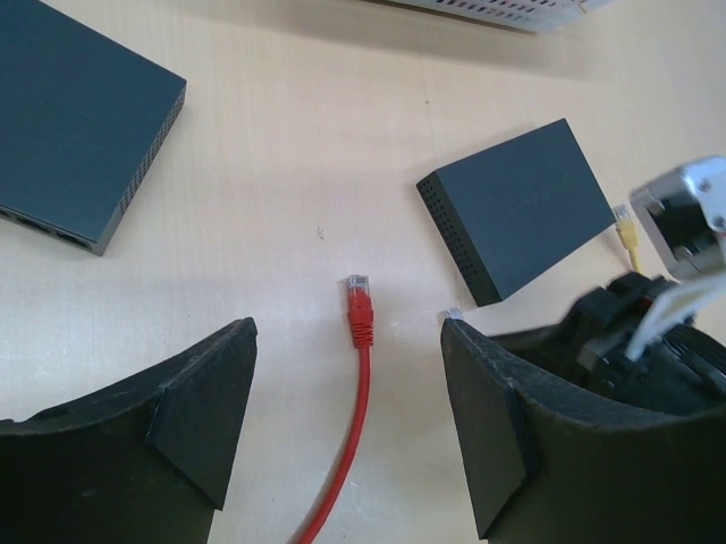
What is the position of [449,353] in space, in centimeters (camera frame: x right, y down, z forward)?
(2.7, 2.4, 14.1)

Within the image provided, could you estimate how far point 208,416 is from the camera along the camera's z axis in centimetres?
10.5

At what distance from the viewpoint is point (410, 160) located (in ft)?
1.04

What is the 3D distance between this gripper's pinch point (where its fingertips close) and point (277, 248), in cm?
12.2

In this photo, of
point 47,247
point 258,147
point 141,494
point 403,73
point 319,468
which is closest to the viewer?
point 141,494

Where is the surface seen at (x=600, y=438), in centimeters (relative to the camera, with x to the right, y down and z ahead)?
(2.7, 1.8, 5.1)

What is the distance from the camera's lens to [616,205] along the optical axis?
41.5 centimetres

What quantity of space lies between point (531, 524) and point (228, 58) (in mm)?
287

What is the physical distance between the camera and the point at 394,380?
273mm

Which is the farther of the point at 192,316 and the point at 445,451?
the point at 445,451

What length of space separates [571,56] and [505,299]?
0.28m

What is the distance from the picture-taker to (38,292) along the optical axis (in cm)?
20.1

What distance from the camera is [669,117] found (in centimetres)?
49.7

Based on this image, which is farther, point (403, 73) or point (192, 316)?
point (403, 73)

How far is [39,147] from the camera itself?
191mm

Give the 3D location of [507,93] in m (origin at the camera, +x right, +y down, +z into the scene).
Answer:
(0.122, -0.160, 0.380)

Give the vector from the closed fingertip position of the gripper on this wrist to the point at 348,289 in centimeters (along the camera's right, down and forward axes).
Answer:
(-0.5, -0.9, 12.2)

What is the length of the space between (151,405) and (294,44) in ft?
0.92

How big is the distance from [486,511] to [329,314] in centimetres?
17.3

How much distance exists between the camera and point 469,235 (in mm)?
294

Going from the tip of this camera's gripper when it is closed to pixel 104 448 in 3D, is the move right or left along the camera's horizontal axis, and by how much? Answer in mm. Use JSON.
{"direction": "left", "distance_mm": 33}

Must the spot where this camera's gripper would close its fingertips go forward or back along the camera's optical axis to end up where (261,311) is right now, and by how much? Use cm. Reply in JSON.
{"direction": "forward", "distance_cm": 9.6}

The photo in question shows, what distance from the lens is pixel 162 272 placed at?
0.23m

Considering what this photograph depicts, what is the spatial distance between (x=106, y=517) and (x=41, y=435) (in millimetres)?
22

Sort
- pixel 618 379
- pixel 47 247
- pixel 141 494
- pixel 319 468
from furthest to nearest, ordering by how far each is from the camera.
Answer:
1. pixel 319 468
2. pixel 47 247
3. pixel 618 379
4. pixel 141 494

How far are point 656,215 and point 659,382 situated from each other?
68mm

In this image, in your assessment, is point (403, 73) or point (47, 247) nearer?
point (47, 247)
